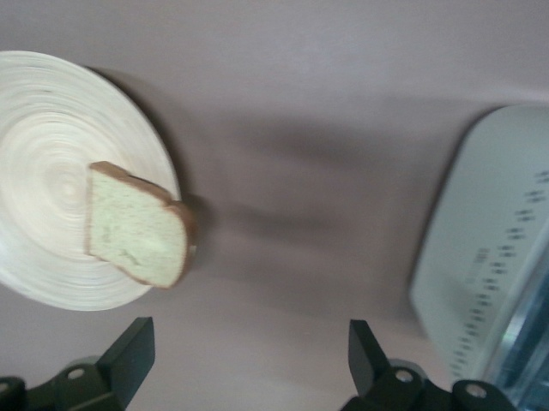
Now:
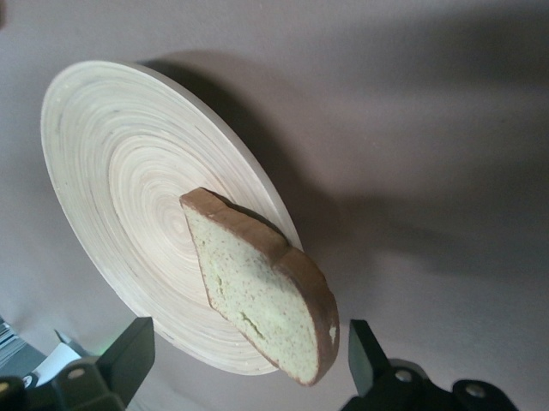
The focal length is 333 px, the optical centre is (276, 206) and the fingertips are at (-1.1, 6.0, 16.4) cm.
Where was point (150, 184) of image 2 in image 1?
[51, 151]
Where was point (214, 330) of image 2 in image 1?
[79, 278]
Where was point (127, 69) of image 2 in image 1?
[80, 70]
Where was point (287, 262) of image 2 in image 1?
[177, 205]
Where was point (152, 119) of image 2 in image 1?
[82, 106]
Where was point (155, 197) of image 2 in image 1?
[52, 163]
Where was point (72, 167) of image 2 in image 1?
out of view
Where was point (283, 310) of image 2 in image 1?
[165, 236]
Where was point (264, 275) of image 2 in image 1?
[158, 214]
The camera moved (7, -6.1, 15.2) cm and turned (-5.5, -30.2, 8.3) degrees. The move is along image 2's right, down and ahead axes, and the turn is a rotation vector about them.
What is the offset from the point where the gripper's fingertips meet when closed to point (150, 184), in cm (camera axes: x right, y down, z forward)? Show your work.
In image 1: (51, 151)
Lens distortion: small
Corrected for the turn = (51, 151) rotated by (5.5, 30.2, -8.3) degrees = (245, 146)
Parallax in x = 245 - 150 = 95 px
Pixels from centre = 245 - 276 = -31 px
Depth = (focal length * move right - pixels from centre * move ahead) / parallax = (333 * 7 - (-31) * 15.2) / 95 = (2331 - (-471.2)) / 95 = 2802.2 / 95 = 29.5 cm
Right of the camera = (x - centre x) * depth / focal length = (150 - 276) * 29.5 / 333 = -11.2 cm
Down from the camera = (y - centre y) * depth / focal length = (184 - 206) * 29.5 / 333 = -1.9 cm
Offset = (right, down, depth) - fingertips = (-11.2, -1.9, 29.5) - (-1.1, 6.0, 16.4) = (-10.1, -7.9, 13.1) cm
Between the fingers? no
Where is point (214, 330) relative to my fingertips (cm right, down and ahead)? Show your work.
In image 1: (79, 278)
Lens distortion: small
Corrected for the turn = (79, 278) rotated by (5.5, 30.2, -8.3) degrees = (283, 249)
Parallax in y = 249 - 330 = -81 px
Pixels from centre = 249 - 206 = 43 px
Depth = (focal length * move down - pixels from centre * move ahead) / parallax = (333 * (-6.1) - 43 * 15.2) / (-81) = (-2031.3 - 653.6) / (-81) = -2684.9 / (-81) = 33.1 cm
Right of the camera = (x - centre x) * depth / focal length = (214 - 276) * 33.1 / 333 = -6.2 cm
Down from the camera = (y - centre y) * depth / focal length = (330 - 206) * 33.1 / 333 = 12.3 cm
Offset = (right, down, depth) - fingertips = (-6.2, 12.3, 33.1) - (-1.1, 6.0, 16.4) = (-5.1, 6.3, 16.7) cm
Between the fingers? no
